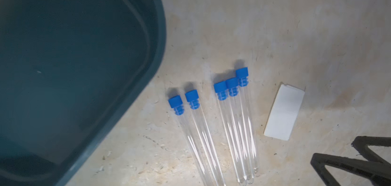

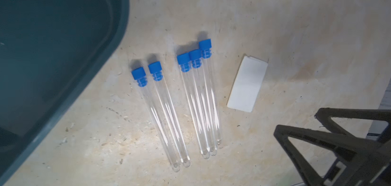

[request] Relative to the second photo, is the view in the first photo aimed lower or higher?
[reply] higher
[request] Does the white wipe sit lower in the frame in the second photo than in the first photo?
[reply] no
